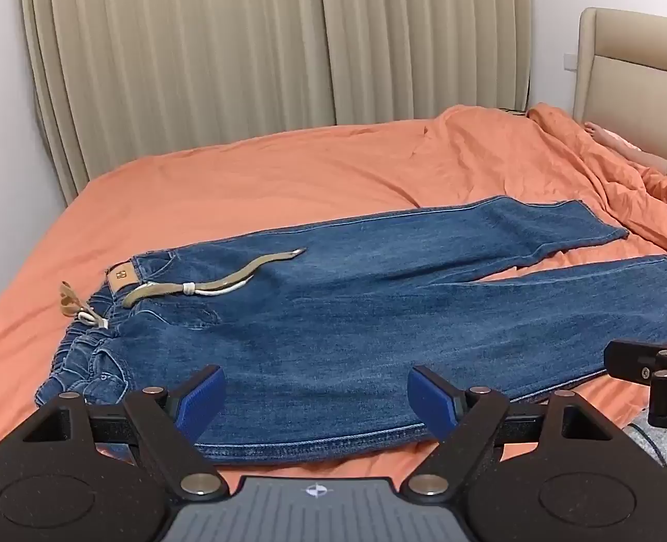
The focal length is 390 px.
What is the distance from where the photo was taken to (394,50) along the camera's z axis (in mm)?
1458

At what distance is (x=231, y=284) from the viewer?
52.9 cm

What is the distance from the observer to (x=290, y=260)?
1.861 ft

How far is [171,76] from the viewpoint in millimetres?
1339

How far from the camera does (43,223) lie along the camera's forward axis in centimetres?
126.1

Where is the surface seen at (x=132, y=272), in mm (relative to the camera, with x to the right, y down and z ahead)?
(-307, 1, 538)

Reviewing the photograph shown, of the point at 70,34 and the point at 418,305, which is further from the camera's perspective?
the point at 70,34

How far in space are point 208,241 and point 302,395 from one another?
390 mm

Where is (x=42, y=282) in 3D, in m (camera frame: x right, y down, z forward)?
(-0.506, 0.016, 0.538)

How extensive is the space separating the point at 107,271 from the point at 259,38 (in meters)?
1.24

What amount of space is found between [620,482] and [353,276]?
479 mm

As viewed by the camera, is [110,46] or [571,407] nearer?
[571,407]

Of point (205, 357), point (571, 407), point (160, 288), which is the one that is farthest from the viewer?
point (160, 288)

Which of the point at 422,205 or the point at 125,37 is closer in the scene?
the point at 422,205

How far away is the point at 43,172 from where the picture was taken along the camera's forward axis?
4.234 feet

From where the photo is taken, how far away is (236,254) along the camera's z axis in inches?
22.82

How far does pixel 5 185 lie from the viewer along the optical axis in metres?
1.04

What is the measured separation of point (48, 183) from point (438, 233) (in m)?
1.61

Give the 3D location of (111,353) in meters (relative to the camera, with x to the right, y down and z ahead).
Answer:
(-0.234, 0.086, 0.355)

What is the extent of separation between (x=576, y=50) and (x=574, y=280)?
1.67 metres

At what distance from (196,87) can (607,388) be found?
1608 millimetres

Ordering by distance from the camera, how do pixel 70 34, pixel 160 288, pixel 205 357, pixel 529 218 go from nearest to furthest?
pixel 205 357 → pixel 160 288 → pixel 529 218 → pixel 70 34

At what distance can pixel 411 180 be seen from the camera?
792 mm
